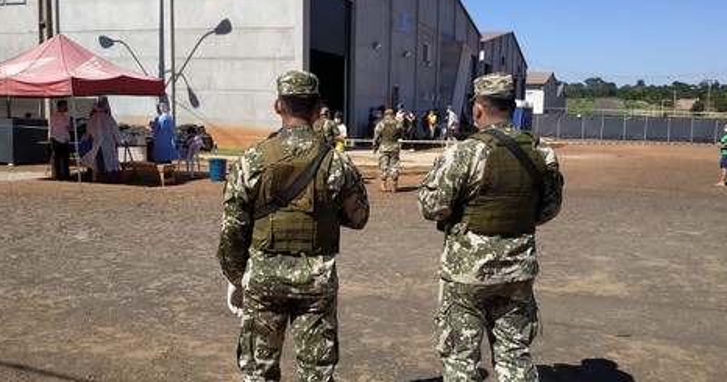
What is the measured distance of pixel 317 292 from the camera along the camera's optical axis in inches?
115

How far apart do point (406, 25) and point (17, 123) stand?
58.8 feet

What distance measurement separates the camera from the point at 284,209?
2905mm

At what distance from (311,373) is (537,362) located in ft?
6.82

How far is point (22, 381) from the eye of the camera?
3974mm

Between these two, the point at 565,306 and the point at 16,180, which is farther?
the point at 16,180

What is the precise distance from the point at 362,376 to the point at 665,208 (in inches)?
368

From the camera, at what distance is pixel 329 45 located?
24.0m

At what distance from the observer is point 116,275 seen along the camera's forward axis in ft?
21.0

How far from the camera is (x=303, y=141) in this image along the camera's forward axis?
2.93 m

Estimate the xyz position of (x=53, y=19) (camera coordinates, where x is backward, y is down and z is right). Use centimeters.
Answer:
(-2380, -623, -1124)

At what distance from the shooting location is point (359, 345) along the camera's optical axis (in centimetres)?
468

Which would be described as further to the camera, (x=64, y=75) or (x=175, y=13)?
(x=175, y=13)

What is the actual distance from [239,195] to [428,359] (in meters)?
2.14

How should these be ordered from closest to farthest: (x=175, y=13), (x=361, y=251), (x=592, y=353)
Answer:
(x=592, y=353) → (x=361, y=251) → (x=175, y=13)

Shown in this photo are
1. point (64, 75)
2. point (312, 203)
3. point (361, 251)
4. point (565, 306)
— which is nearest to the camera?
point (312, 203)

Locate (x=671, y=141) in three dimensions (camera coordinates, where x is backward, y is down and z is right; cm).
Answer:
(-4178, -317, 1954)

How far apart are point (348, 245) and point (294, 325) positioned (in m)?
5.02

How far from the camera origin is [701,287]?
6.38m

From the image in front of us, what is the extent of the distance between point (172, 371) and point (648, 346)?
3306 mm

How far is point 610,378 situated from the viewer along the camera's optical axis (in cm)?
420

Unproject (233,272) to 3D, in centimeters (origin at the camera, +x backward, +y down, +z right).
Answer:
(-305, 37, -60)

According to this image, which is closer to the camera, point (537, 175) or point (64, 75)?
point (537, 175)
